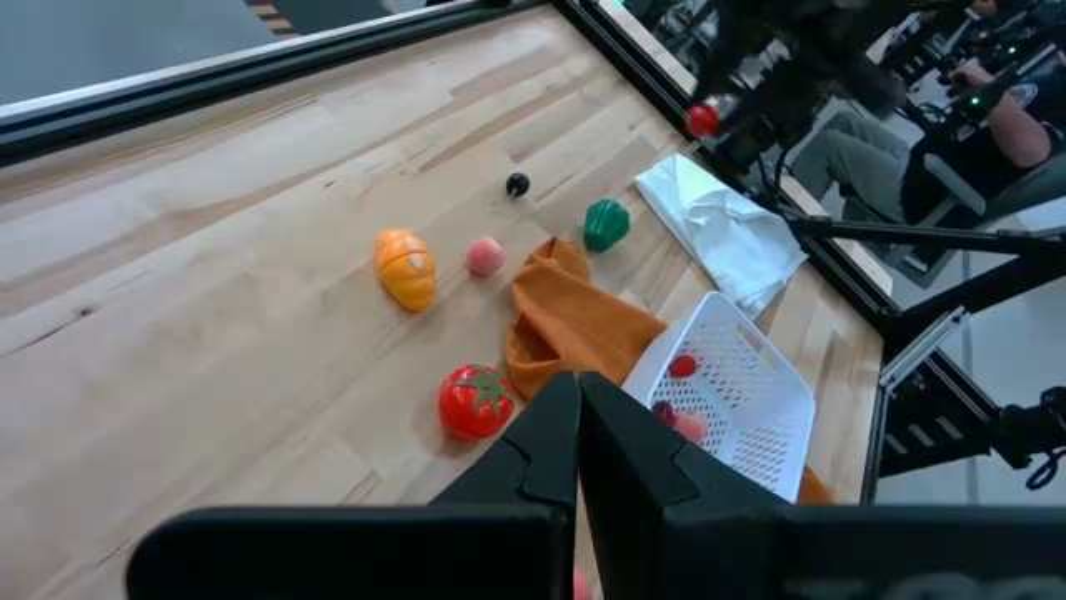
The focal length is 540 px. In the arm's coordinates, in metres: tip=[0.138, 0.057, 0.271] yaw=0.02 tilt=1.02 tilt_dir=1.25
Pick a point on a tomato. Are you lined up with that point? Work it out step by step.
Tomato: pixel (475, 397)
Where the gripper would land, going straight down: (327, 569)
Error right in the picture: about 0.070 m
Error up in the picture: about 0.109 m
Picture right, in the arm's axes = (cos(yaw), sin(yaw)) = (cos(0.02), sin(0.02)) = (1.000, 0.020)
Picture up, in the arm's axes = (-sin(yaw), cos(yaw)) = (-0.020, 1.000)
Move = error right * picture right + error up * picture up = 0.070 * (1.000, 0.020) + 0.109 * (-0.020, 1.000) = (0.068, 0.110) m
New position = tip + move = (0.138, 0.057) + (0.068, 0.110) = (0.206, 0.167) m
Distance to move = sqrt(0.068^2 + 0.110^2) = 0.129 m
Lined up (within 0.02 m)? 0.129 >= 0.02, so no
